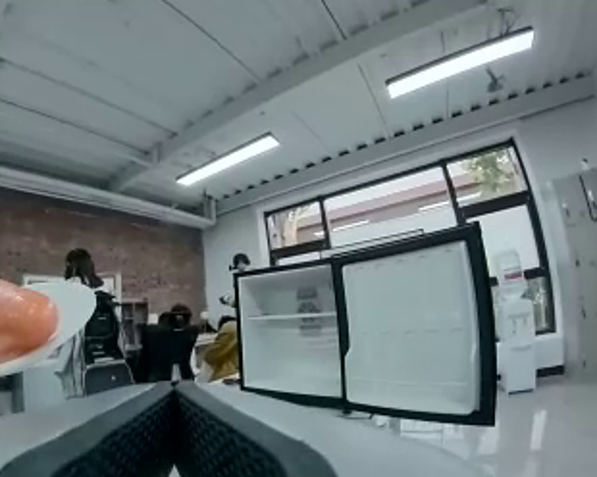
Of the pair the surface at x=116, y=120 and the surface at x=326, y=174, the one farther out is the surface at x=326, y=174.
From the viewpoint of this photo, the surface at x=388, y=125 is 3.54 metres away.
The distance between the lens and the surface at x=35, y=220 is 2.30 metres.
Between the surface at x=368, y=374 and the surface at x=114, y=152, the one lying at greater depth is the surface at x=114, y=152.
